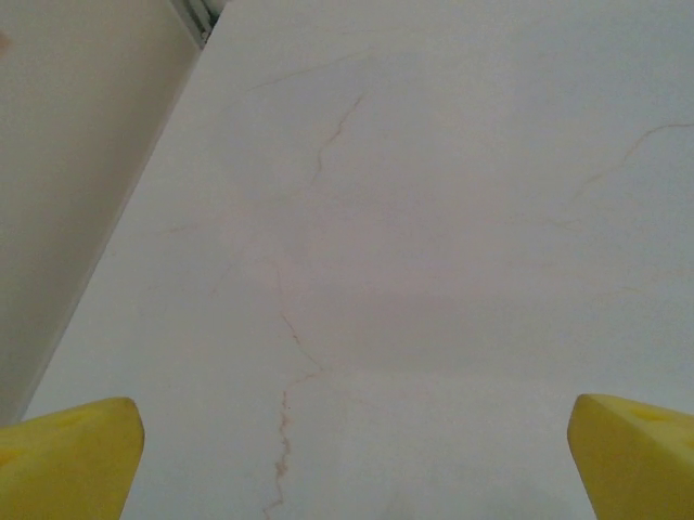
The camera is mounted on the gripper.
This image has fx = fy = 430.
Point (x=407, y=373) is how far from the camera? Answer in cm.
About 22.9 centimeters.
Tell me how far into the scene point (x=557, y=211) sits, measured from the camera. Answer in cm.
About 25.2 centimeters.
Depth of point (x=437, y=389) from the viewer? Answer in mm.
About 220 millimeters.
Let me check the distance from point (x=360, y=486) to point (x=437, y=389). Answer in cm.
About 6.1 centimeters.
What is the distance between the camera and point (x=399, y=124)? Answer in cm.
About 33.2 centimeters.
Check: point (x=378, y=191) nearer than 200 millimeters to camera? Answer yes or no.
No.
